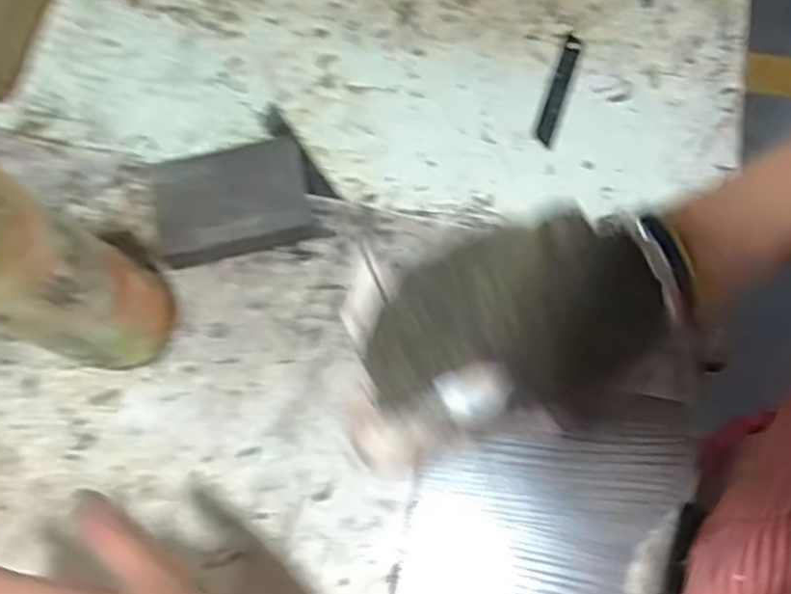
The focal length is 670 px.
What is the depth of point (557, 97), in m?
0.51
